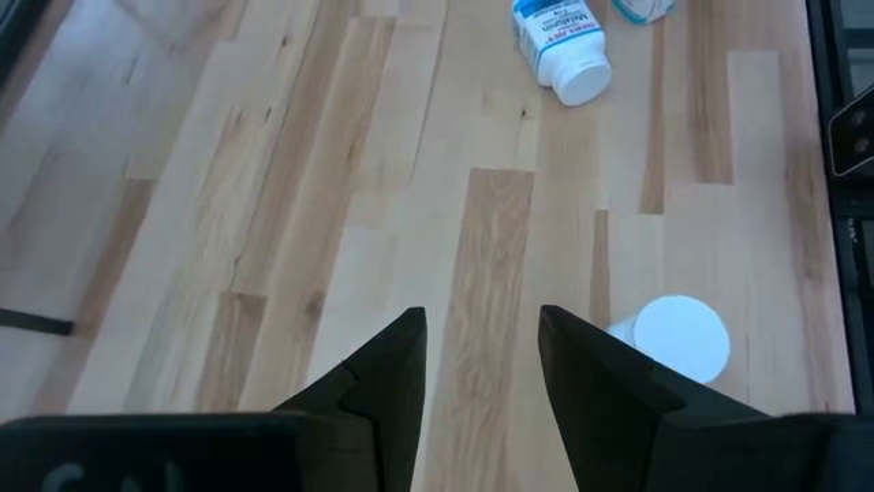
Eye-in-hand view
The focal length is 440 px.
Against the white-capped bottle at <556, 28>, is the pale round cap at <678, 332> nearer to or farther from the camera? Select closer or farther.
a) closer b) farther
a)
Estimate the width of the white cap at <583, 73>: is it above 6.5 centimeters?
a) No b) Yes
a)
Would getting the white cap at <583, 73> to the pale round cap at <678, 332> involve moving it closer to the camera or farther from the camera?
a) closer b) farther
a)
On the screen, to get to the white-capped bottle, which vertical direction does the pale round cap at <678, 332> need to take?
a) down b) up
b)
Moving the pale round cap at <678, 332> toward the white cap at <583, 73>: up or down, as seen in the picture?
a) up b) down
a)
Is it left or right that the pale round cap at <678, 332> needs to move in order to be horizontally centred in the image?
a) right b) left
b)
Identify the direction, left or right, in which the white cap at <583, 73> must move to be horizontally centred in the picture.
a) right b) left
b)
